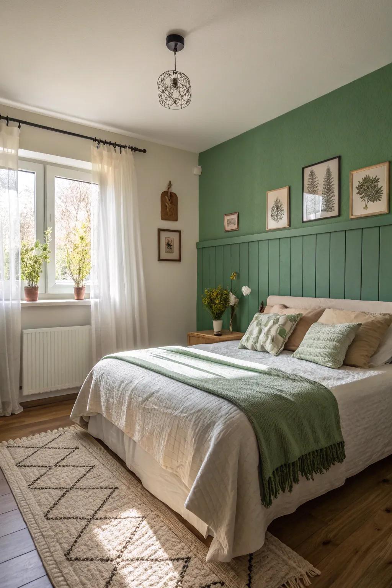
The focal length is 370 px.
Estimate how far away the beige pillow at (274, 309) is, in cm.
331.4
